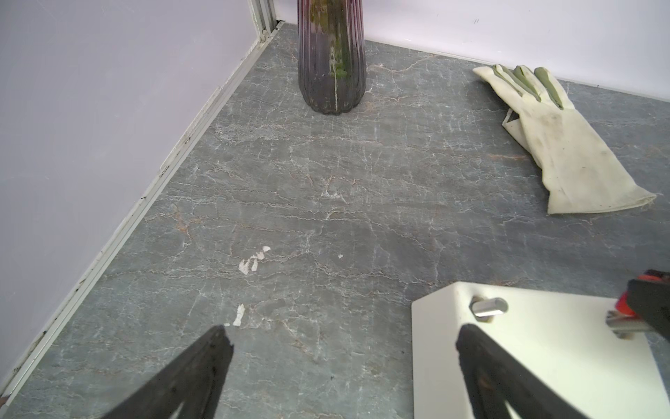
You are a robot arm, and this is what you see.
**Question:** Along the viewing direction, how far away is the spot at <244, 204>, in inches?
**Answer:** 11.8 in.

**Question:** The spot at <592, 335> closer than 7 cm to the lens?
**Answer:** No.

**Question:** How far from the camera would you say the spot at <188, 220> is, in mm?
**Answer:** 290 mm.

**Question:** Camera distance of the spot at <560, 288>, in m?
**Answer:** 0.253 m.

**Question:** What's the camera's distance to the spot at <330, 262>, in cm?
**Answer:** 26.6 cm.

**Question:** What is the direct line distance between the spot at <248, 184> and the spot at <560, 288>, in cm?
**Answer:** 37.9 cm.

